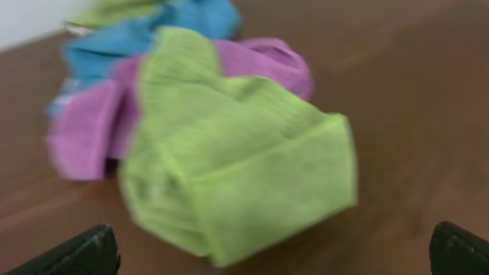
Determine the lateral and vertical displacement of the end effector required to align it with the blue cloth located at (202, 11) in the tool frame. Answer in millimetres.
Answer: left 83mm, up 39mm
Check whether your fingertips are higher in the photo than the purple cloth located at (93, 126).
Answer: no
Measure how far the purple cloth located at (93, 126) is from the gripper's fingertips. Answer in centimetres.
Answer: roughly 22.2cm
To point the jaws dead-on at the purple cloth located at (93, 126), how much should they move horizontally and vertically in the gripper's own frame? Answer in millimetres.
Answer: left 143mm, down 35mm
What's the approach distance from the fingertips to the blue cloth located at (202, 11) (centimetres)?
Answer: roughly 34.5cm
